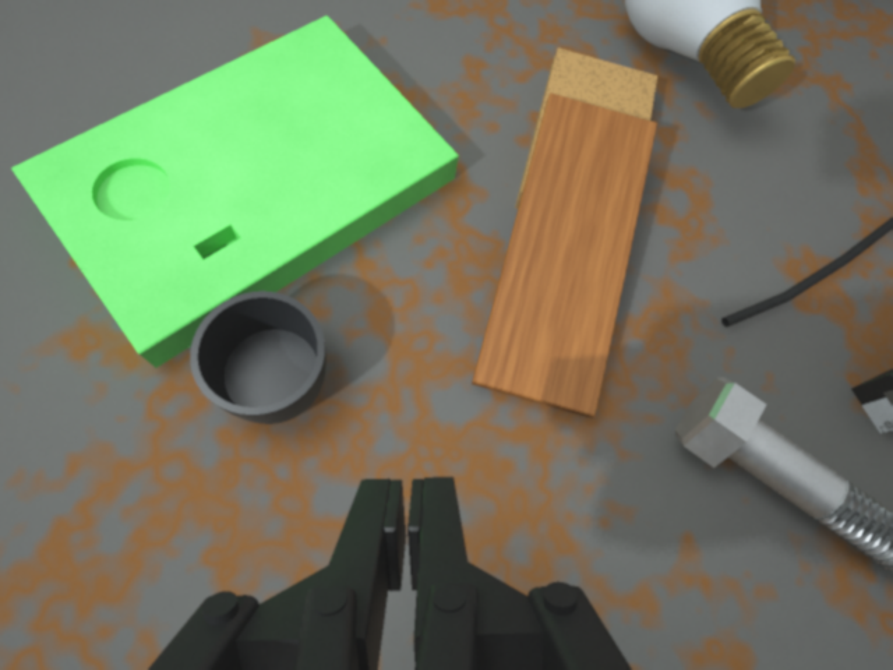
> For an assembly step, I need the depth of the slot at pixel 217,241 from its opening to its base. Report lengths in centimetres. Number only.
0.9
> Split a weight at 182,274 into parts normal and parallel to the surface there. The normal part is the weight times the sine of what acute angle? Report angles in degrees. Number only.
90
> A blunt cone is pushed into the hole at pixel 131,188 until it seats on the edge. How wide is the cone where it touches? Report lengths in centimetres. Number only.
2.4
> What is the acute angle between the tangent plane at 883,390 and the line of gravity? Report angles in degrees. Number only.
0
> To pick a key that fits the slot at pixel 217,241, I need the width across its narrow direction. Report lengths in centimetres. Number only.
0.6
